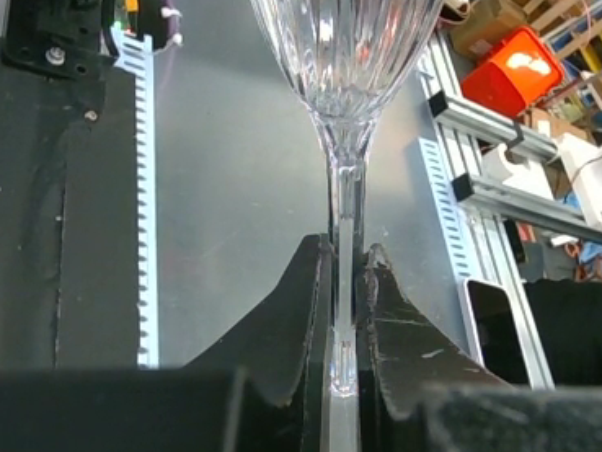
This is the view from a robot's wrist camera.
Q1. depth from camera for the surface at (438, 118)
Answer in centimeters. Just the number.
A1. 79.2

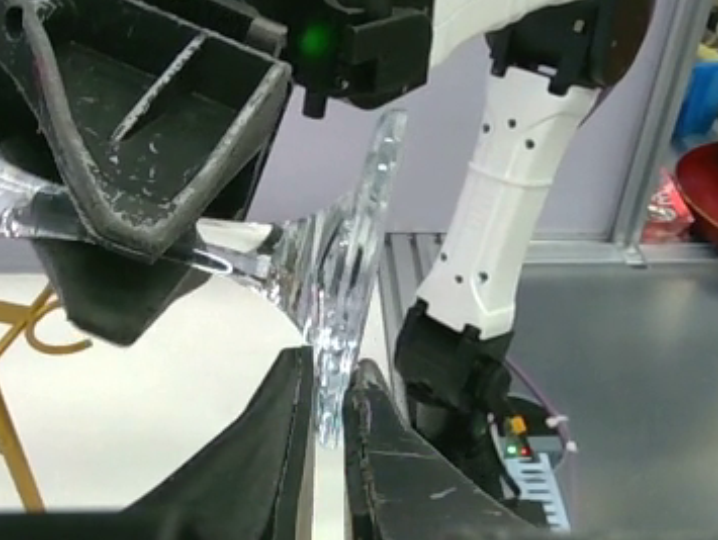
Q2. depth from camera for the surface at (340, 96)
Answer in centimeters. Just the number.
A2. 32.9

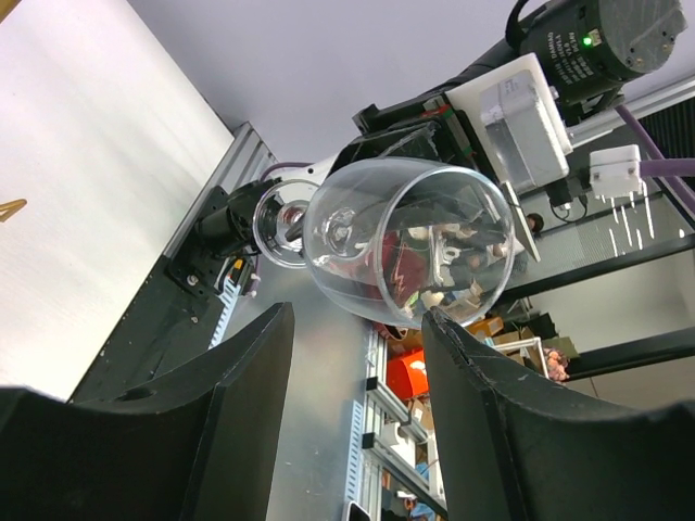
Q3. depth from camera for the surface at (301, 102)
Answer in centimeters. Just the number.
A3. 78.7

